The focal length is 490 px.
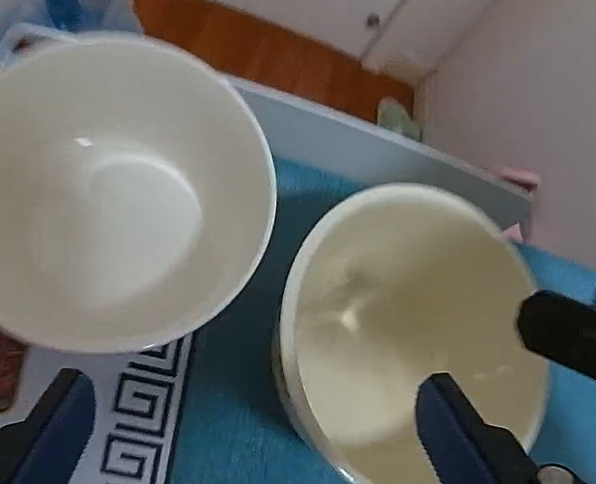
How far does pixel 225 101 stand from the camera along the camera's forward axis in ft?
0.558

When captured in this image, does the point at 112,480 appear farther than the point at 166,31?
No

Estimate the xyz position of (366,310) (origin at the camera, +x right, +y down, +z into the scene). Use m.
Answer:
(0.030, 0.029, 0.207)

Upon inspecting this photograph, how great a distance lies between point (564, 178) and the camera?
26.72 inches

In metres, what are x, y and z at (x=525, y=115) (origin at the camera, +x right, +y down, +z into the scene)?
(0.428, -0.238, 0.831)

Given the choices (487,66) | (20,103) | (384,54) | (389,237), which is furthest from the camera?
(384,54)

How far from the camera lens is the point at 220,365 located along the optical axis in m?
0.188

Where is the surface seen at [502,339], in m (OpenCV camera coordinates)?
(0.080, 0.037, 0.177)

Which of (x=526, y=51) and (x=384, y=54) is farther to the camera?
(x=384, y=54)

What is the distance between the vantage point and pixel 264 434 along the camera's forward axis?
7.27 inches

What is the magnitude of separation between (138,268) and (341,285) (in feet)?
0.267

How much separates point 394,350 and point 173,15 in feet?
3.979

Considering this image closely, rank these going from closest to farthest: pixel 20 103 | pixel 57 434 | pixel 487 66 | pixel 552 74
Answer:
pixel 57 434 < pixel 20 103 < pixel 552 74 < pixel 487 66

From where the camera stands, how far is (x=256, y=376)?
0.627ft

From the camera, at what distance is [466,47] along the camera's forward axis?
115.1 centimetres

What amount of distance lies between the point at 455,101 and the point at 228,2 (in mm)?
672

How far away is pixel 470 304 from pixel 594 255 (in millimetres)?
506

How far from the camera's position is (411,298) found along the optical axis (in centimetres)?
20.1

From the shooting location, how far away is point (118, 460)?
16.0 centimetres

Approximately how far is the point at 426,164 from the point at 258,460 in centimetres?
15.0

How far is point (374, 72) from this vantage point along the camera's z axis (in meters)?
1.360

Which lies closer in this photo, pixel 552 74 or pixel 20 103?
pixel 20 103
